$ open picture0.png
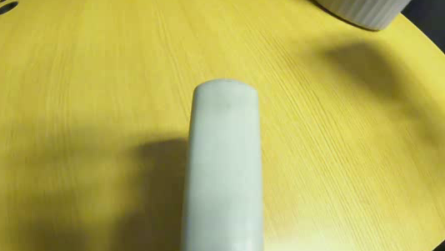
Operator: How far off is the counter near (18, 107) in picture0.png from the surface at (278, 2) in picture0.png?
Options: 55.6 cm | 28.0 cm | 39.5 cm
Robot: 39.5 cm
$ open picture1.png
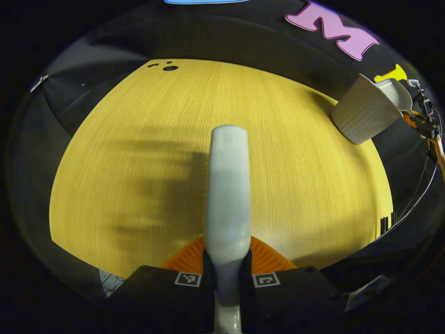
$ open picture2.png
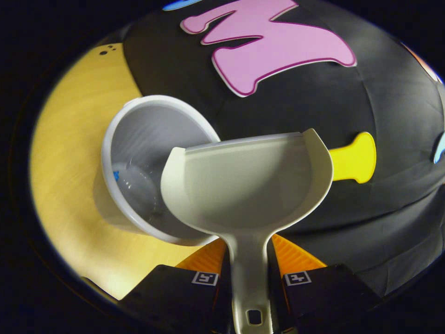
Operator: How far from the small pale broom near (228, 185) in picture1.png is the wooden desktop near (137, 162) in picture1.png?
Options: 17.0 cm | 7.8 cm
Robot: 17.0 cm
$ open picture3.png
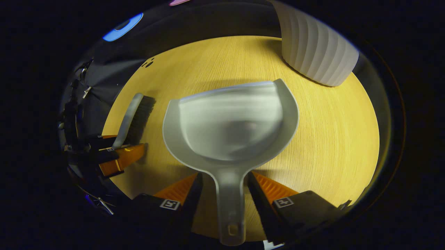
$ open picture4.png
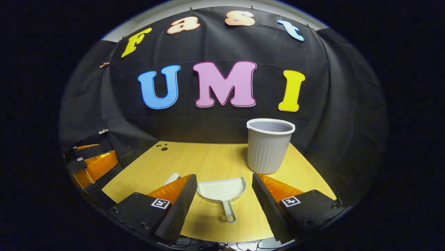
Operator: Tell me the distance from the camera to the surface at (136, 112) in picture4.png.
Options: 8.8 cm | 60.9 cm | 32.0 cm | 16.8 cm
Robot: 60.9 cm
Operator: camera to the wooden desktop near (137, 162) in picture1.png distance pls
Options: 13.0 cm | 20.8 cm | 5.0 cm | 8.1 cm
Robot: 20.8 cm
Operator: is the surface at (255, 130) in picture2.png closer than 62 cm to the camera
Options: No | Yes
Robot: Yes
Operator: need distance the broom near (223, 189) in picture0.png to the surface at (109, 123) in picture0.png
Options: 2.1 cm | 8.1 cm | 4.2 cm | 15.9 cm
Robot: 15.9 cm
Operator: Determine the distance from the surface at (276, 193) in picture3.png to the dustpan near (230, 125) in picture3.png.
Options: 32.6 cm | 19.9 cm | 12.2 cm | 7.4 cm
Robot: 12.2 cm
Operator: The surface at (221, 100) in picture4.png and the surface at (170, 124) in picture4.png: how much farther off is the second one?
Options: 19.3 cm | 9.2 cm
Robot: 9.2 cm
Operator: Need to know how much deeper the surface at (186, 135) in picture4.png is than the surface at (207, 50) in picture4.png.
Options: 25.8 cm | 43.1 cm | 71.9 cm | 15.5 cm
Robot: 25.8 cm
